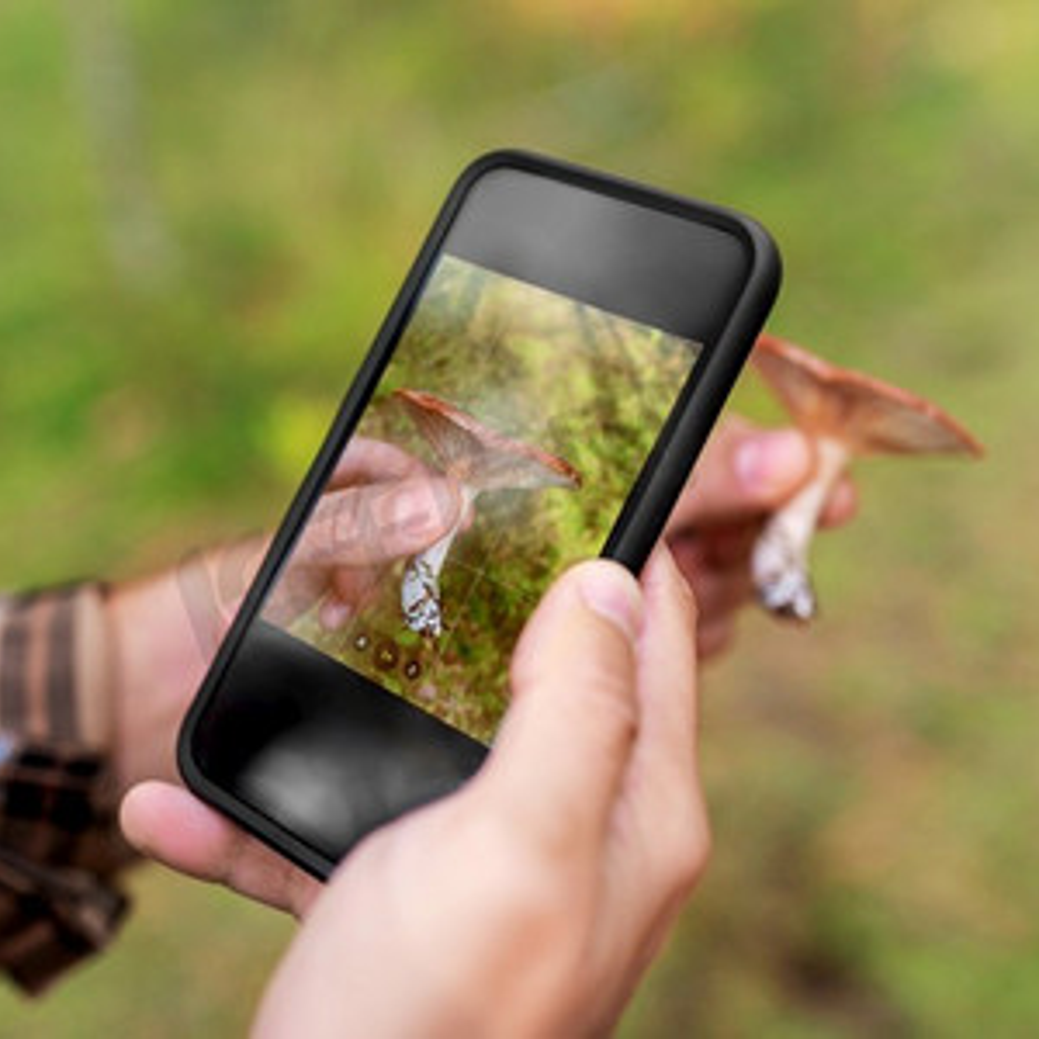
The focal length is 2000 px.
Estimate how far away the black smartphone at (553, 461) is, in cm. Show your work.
Edge pixels: (653, 188), (308, 875)
Actual size across the line of sight ≈ 15.5 cm
Apparent size = √((653 - 308)² + (875 - 188)²) = 769 px
Depth = focal length × actual size / apparent size = 2000 × 15.5 / 769 = 40.3 cm
